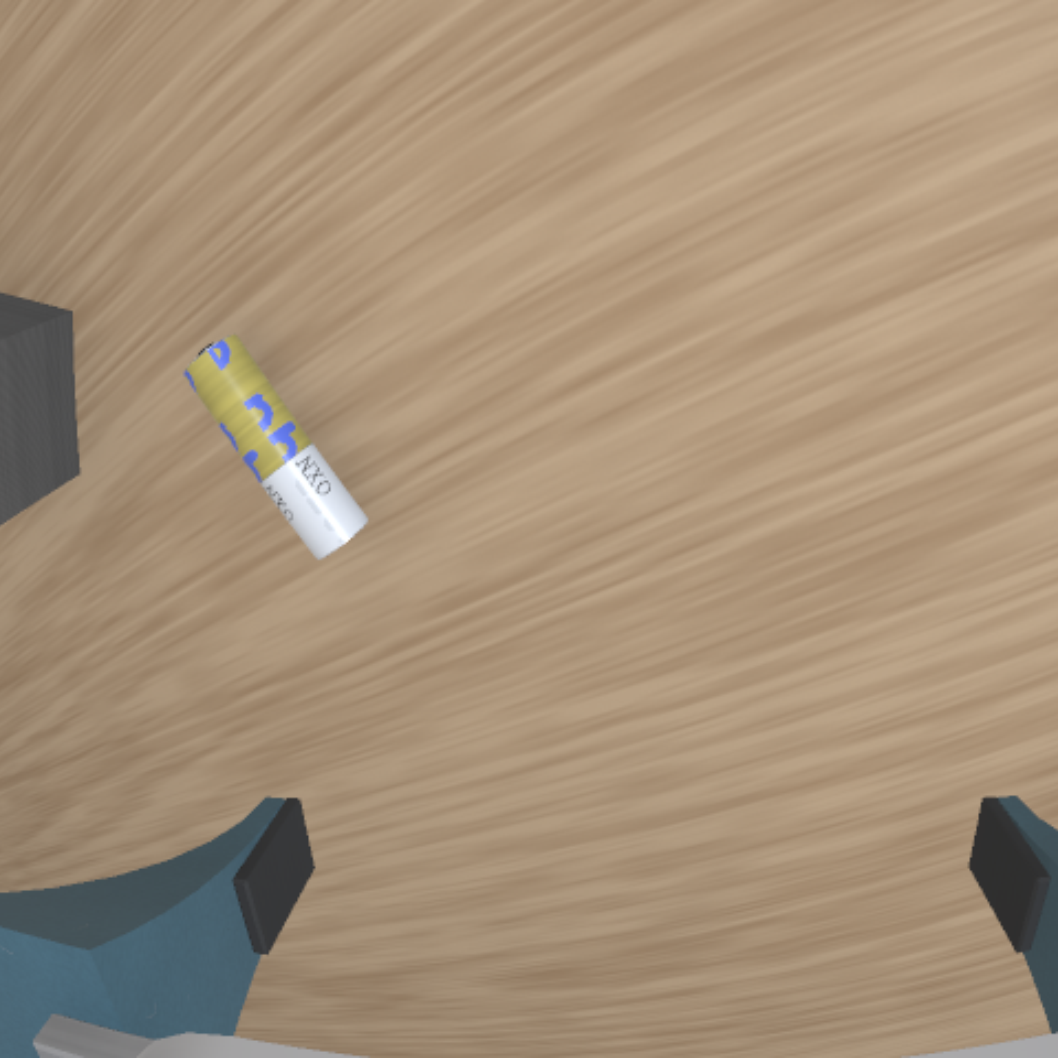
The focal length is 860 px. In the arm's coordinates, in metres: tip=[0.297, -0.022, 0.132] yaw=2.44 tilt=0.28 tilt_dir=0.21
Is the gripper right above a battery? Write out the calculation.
Battery: at (274, 446)
Going straight down, the gripper lands at: (692, 632)
Offset right in the image ~ -0.085 m
Offset up in the image ~ 0.042 m
Image right, in the arm's axes = (cos(yaw), sin(yaw)) = (cos(2.44), sin(2.44)) = (-0.764, 0.645)
Image up, in the arm's axes = (-sin(yaw), cos(yaw)) = (-0.645, -0.764)
Move = offset right * image right + offset up * image up = -0.085 * (-0.764, 0.645) + 0.042 * (-0.645, -0.764) = (0.038, -0.087) m
New position = tip + move = (0.297, -0.022) + (0.038, -0.087) = (0.335, -0.109) m
Length of the move = sqrt(0.038**2 + (-0.087)**2) = 0.095 m
Lined up (within 0.02 m)? 0.095 >= 0.02, so no
